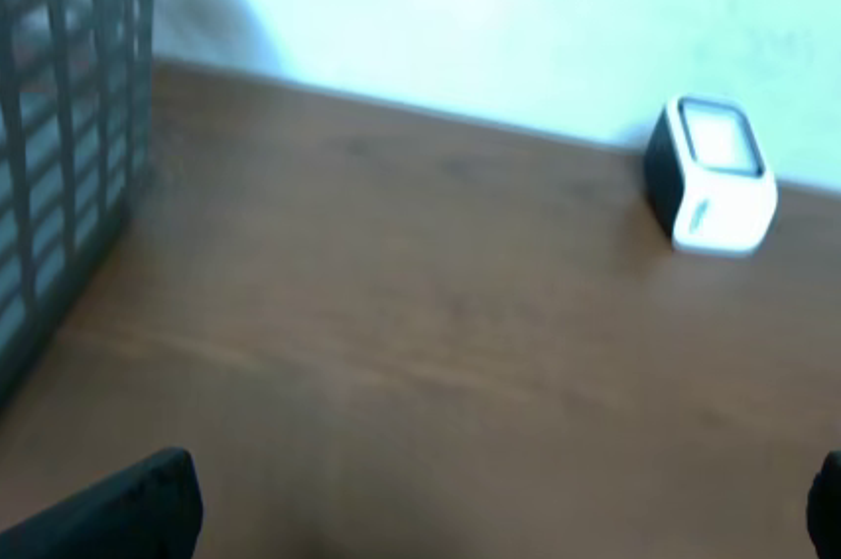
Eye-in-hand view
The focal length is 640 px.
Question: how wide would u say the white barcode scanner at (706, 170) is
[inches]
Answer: Close to 4.4 in.

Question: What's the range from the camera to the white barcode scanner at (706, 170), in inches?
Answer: Depth: 20.4 in.

